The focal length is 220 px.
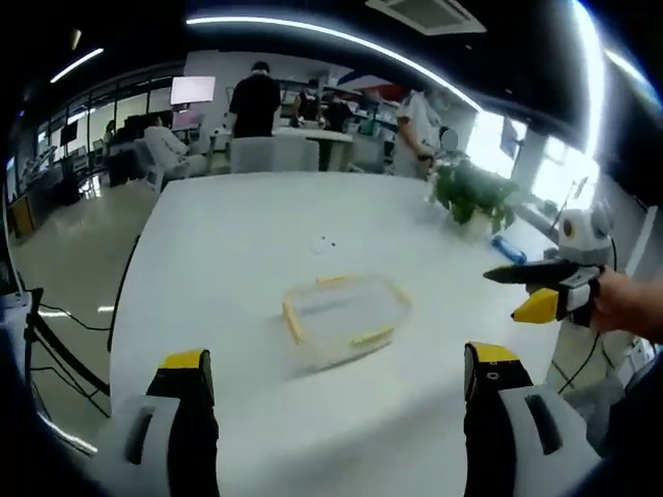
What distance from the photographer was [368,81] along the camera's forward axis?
375.2 cm

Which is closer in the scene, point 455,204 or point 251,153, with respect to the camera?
point 455,204

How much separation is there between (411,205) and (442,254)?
35.6cm

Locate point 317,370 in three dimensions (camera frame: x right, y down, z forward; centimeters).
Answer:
(-2.9, 17.2, 27.4)

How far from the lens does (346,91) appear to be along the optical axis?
3668 millimetres

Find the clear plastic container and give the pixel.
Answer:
(342,320)

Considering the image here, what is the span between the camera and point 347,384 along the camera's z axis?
0.26m

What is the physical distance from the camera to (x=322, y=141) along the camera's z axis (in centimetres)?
309.5

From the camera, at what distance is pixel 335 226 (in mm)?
617

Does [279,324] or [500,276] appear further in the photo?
[279,324]

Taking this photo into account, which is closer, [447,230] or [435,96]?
[447,230]

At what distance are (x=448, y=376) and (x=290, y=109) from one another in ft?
15.28

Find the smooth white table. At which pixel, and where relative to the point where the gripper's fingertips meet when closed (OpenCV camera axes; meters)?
(238,239), offset (-0.235, -0.069, 0.365)

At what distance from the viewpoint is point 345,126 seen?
12.616 feet

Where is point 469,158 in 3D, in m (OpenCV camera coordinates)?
(0.526, -0.355, 0.712)

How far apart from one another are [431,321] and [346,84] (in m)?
4.89

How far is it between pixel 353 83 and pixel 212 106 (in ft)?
9.46

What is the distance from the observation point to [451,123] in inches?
168.18

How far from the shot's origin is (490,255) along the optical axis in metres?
0.67
